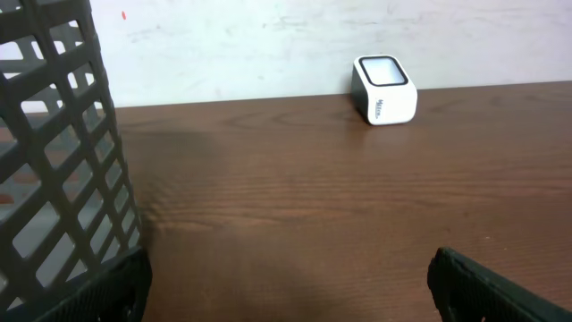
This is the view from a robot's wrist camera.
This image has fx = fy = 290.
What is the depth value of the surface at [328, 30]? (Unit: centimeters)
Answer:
Approx. 53.2 cm
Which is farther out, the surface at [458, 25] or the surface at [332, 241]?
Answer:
The surface at [458, 25]
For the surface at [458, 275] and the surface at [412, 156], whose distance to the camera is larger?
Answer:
The surface at [412, 156]
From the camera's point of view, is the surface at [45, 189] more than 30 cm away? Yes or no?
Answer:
No
